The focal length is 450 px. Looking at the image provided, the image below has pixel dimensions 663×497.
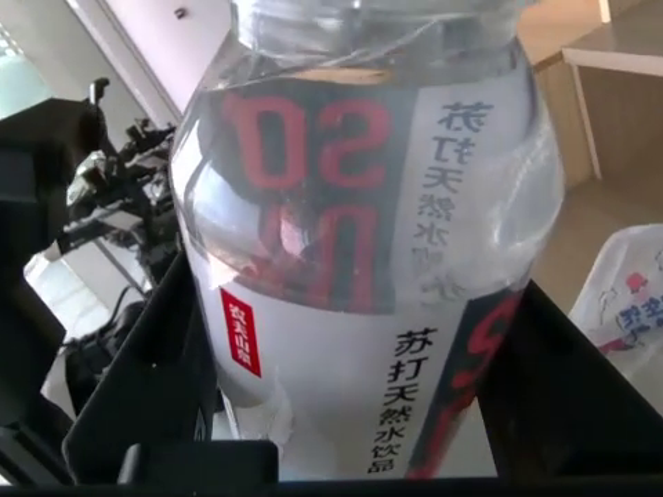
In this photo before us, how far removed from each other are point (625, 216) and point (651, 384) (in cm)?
35.6

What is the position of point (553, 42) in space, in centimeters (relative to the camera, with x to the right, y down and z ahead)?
(38.2, -35.8, 80.9)

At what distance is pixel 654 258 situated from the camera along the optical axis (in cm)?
59.4

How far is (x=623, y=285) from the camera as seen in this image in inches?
24.37

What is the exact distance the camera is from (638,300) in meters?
0.607

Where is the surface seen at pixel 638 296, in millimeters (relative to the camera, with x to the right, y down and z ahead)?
(391, 61, 607)

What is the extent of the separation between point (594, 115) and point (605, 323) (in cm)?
41.9

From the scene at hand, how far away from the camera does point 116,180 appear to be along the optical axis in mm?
1274

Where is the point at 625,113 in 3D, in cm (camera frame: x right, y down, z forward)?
(52.4, -24.2, 85.0)

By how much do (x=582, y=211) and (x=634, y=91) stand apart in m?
0.228

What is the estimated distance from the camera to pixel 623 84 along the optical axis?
81.9 cm

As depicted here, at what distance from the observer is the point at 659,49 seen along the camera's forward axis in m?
0.611

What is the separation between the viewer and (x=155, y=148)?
1.524 meters

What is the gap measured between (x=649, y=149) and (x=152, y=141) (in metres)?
1.393

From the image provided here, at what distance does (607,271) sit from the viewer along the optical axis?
0.634 metres

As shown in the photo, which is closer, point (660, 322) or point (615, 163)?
point (660, 322)

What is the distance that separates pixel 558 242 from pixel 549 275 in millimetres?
82

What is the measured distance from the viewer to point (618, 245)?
61.3cm

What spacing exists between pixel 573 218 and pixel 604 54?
0.276m
